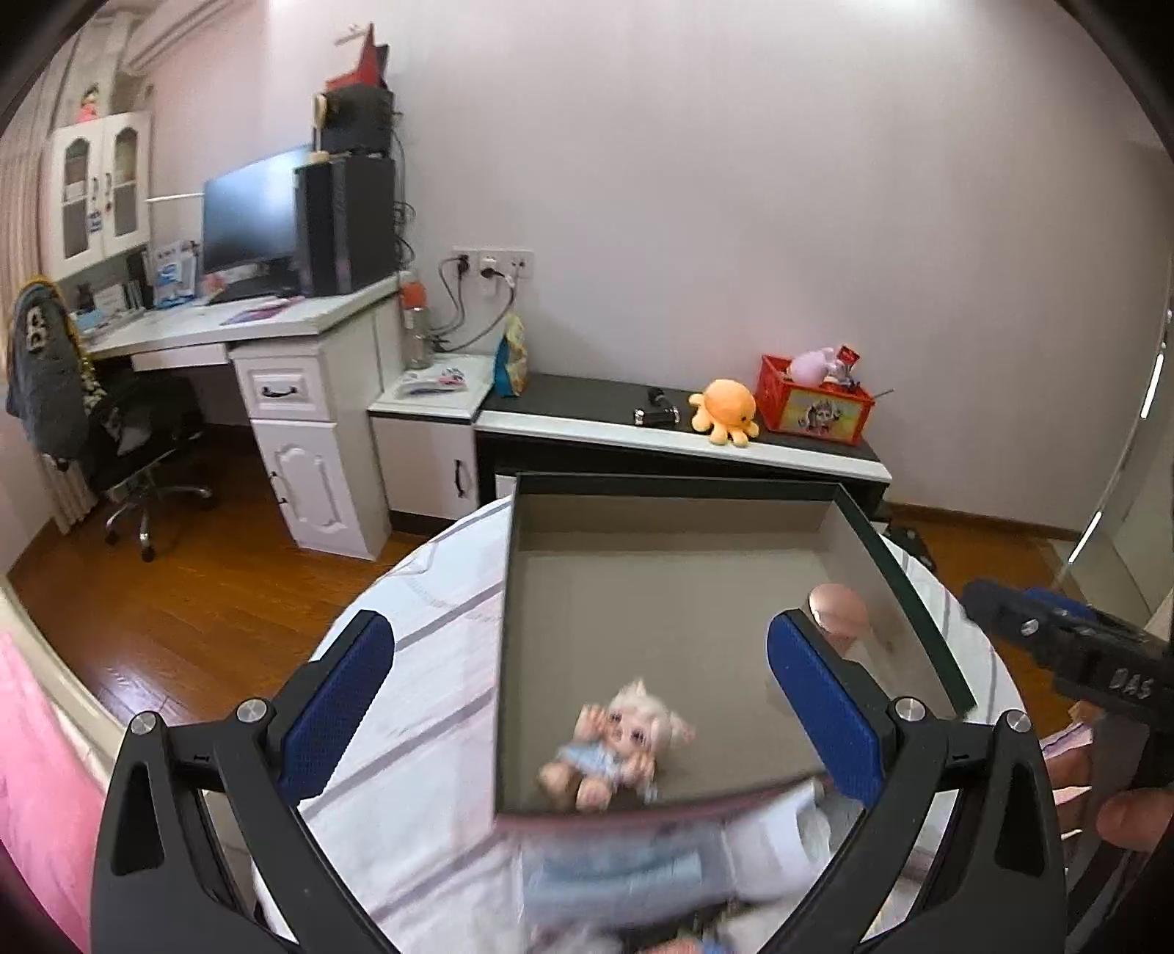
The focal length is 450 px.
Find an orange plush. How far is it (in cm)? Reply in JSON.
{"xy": [727, 409], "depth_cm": 110.5}
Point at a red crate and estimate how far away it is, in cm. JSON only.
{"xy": [829, 412], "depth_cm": 115.3}
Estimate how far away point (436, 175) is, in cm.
105.7
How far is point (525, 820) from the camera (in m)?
0.147
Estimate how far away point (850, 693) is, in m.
0.069
